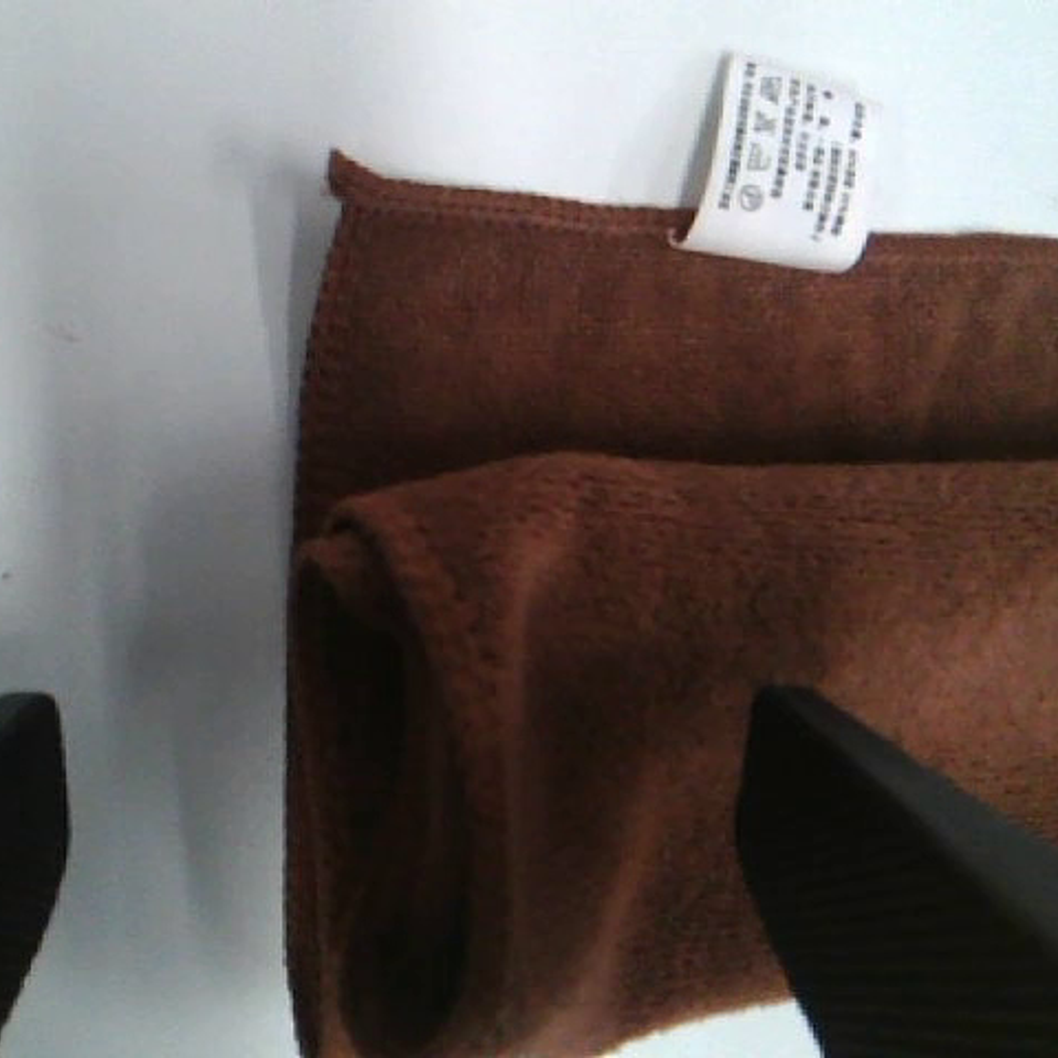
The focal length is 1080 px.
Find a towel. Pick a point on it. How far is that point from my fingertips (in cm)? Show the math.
Where the fingertips would meet: at (403, 766), depth ≈ 12.1 cm
Towel: at (624, 483), depth ≈ 12.4 cm
Forward = object depth - fingertip depth = 12.4 - 12.1 = 0.3 cm
Right of the fingertips ≈ 2.5 cm
Down from the fingertips ≈ -3.1 cm
Straight-line distance = √(forward² + right² + down²) = √(0.3² + 2.5² + (-3.1)²) = 4.0 cm
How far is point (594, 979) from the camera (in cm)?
11.9
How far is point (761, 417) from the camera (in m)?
0.166
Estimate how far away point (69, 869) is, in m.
0.141
